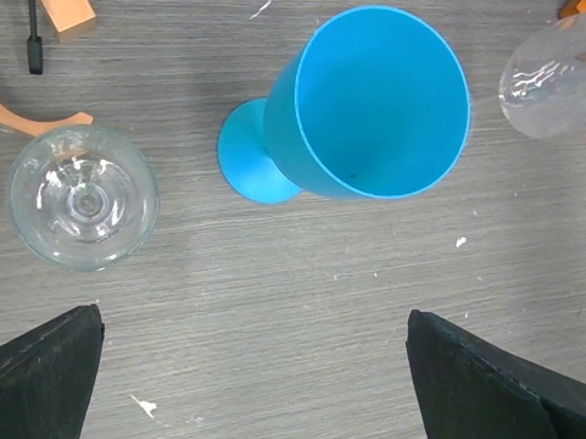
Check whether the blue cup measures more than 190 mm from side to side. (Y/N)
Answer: N
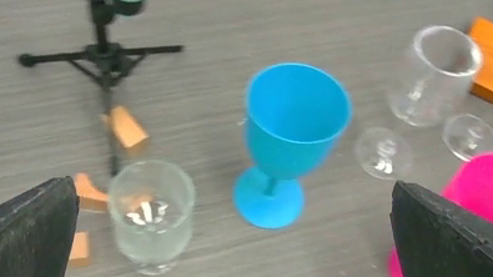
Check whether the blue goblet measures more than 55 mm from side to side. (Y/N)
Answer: Y
